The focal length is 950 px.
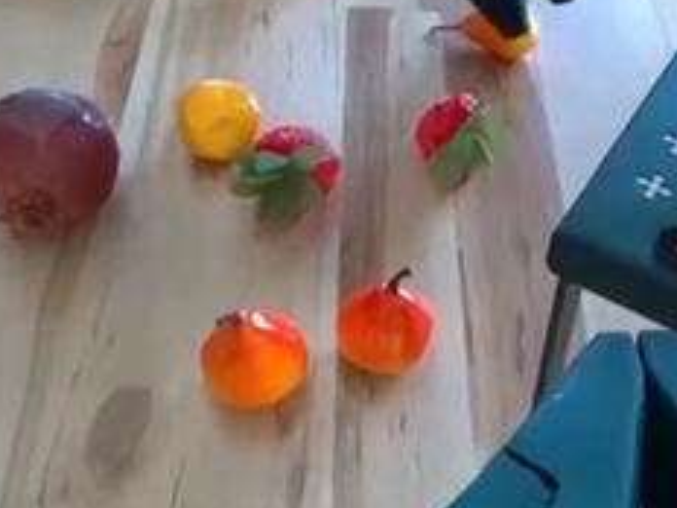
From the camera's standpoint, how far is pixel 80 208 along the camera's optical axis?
35.8 centimetres

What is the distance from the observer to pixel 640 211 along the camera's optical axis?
0.615ft

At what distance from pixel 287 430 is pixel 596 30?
252mm

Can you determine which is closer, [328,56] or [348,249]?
[348,249]

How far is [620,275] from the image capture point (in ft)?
0.600

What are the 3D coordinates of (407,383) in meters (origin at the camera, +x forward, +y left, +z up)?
(0.323, -0.024, -0.043)

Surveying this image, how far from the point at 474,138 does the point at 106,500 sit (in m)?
0.177

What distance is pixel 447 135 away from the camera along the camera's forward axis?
0.370 m

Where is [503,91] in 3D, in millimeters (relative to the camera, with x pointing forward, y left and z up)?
(416, -74, 73)

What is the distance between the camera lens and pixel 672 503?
81 mm

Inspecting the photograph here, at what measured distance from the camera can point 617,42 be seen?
1.433 feet

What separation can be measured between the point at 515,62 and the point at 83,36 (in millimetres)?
190

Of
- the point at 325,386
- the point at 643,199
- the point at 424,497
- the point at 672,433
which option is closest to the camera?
the point at 672,433

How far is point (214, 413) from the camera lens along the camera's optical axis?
320 millimetres

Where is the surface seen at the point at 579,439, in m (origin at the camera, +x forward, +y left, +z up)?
(0.075, -0.019, -0.015)

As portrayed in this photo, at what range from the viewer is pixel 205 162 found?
15.42 inches

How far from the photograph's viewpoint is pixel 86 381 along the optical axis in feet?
1.084

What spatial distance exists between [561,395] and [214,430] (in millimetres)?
242

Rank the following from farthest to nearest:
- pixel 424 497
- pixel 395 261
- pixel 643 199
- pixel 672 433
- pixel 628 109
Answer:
1. pixel 628 109
2. pixel 395 261
3. pixel 424 497
4. pixel 643 199
5. pixel 672 433

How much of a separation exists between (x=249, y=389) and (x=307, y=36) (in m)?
0.194

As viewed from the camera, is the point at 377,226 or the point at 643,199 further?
the point at 377,226

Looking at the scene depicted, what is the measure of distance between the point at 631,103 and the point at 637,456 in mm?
363

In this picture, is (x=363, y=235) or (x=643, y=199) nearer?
(x=643, y=199)
